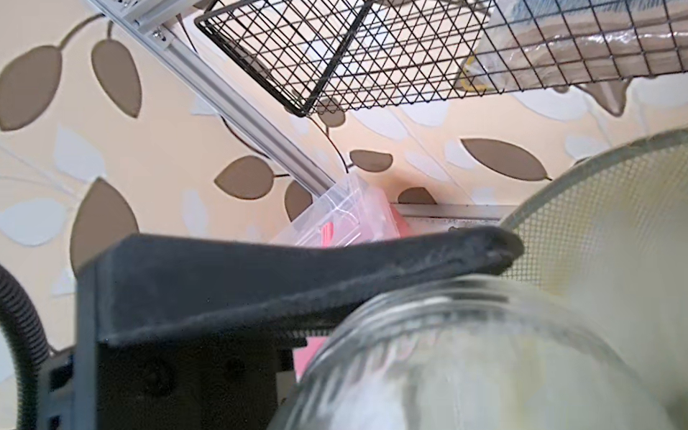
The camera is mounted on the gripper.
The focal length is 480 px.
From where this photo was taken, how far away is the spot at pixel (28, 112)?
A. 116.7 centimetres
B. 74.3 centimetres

B. 74.3 centimetres

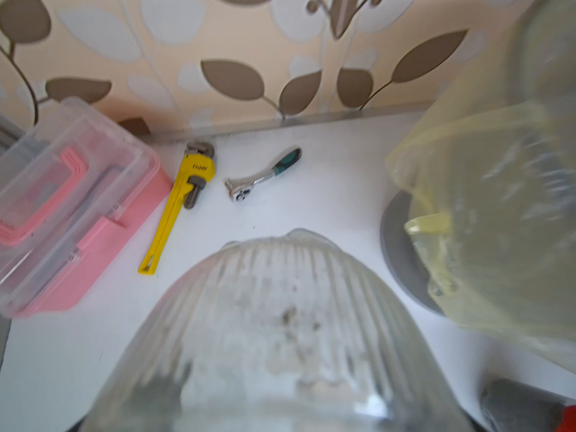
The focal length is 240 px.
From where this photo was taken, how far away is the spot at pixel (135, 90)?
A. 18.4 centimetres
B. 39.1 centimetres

B. 39.1 centimetres

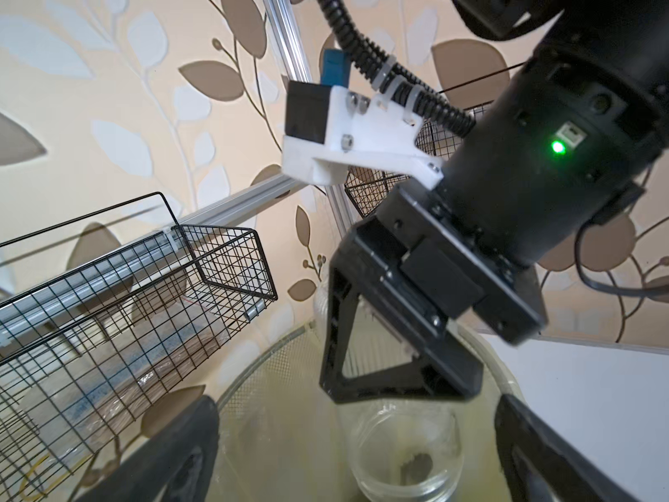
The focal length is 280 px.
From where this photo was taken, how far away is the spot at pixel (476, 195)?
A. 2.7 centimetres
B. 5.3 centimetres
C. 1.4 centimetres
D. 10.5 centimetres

D. 10.5 centimetres

